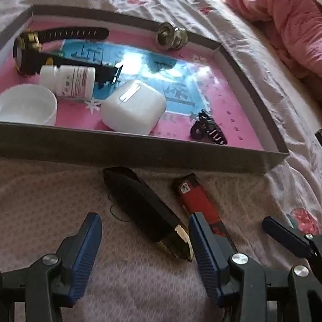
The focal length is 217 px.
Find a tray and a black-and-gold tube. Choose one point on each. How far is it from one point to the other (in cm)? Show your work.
Tray: pixel (113, 151), depth: about 14.5 cm
Black-and-gold tube: pixel (148, 209), depth: about 14.1 cm
Gap across the image: about 4.5 cm
Depth gap = 14.5 - 14.1 = 0.4 cm
Distance = sqrt(gap across the image^2 + depth gap^2) = sqrt(4.5^2 + 0.4^2) = 4.5 cm
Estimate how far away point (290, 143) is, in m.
0.278
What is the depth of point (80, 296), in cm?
7.2
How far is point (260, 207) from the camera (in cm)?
19.4
